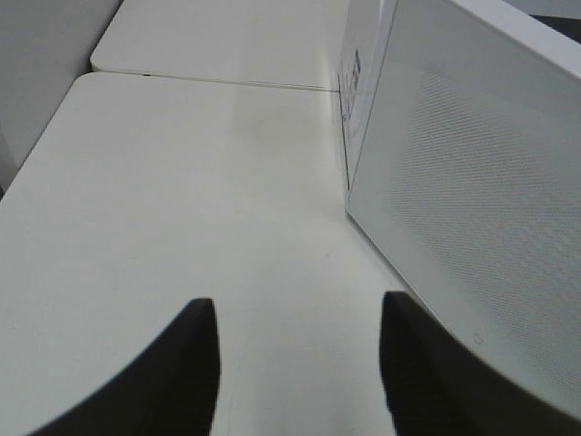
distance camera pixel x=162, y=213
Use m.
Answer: approximately 0.476 metres
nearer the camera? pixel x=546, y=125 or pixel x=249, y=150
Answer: pixel x=546, y=125
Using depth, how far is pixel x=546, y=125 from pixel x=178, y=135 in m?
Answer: approximately 0.405 metres
